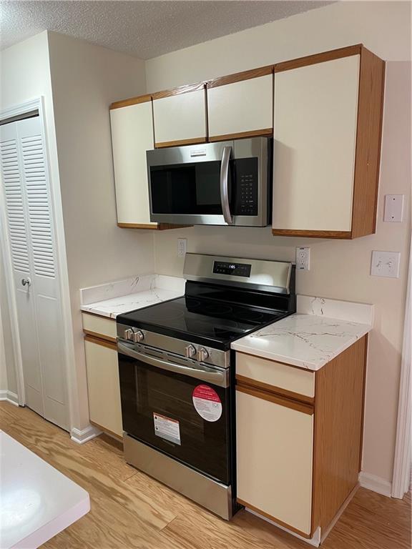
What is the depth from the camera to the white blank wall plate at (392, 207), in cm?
193.9
